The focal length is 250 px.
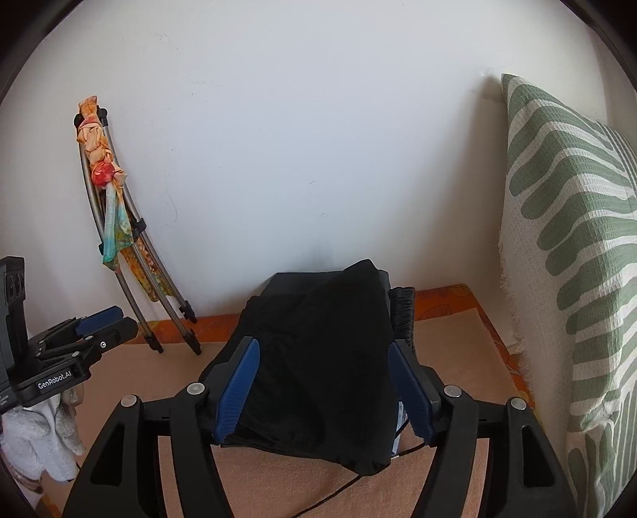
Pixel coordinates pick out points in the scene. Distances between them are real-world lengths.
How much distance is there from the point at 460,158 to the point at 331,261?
0.933 ft

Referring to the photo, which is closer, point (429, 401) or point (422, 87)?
point (429, 401)

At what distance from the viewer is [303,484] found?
8.31 inches

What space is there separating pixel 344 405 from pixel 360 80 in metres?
0.398

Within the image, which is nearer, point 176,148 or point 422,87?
point 422,87

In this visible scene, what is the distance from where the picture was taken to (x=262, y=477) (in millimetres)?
220

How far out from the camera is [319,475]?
22.0 cm

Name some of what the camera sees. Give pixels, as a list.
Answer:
- green-and-white leaf-pattern cushion (577, 259)

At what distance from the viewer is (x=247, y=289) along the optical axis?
0.461m

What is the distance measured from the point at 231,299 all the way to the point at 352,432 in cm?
36.6

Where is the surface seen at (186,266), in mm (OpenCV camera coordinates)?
(-264, -20, 429)

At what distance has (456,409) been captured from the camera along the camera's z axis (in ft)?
0.199

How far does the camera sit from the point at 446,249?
0.410 metres

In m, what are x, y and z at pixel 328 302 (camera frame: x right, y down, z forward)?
(0.009, 0.034, 0.313)

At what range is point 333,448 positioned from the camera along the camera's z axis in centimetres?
18.7

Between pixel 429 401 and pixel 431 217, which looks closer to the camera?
pixel 429 401

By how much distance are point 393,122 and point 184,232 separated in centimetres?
39.1

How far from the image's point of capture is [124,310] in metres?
0.504
